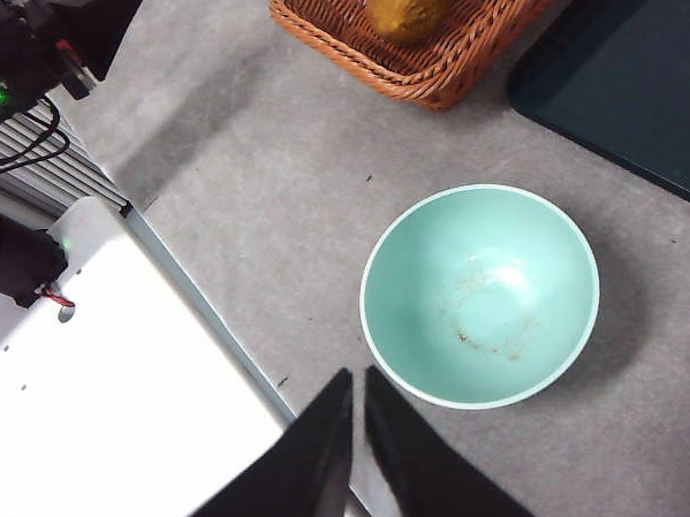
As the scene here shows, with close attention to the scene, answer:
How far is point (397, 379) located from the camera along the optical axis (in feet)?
0.83

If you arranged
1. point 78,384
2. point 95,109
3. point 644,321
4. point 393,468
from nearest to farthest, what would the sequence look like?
point 393,468 → point 644,321 → point 78,384 → point 95,109

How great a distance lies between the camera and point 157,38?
56.6 centimetres

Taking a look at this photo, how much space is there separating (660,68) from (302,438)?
34.4 cm

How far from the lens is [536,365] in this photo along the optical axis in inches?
10.41

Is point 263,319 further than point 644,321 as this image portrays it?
Yes

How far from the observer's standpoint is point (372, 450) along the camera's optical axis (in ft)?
0.33

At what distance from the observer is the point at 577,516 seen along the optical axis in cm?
25.4

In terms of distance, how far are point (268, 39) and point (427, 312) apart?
1.047 ft

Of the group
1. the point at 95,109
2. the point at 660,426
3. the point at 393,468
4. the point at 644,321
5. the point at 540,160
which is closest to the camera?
the point at 393,468

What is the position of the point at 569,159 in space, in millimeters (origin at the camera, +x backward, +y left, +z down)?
(-327, -142, -63)

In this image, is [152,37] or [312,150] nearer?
[312,150]

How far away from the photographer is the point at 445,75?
31.5 cm

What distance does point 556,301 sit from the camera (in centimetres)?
27.8

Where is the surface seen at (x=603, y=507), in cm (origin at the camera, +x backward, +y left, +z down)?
(-25.1, -12.6, 12.1)

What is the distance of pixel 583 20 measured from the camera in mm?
357

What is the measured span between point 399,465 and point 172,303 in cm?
36.4

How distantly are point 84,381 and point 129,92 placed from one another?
11.83 inches

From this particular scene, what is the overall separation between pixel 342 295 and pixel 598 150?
0.610ft

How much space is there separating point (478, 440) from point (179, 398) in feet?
0.69

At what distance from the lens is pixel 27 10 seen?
34.1cm

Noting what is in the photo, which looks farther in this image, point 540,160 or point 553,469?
point 540,160

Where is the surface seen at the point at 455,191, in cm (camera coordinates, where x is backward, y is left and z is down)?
(-28.2, -6.0, -3.7)
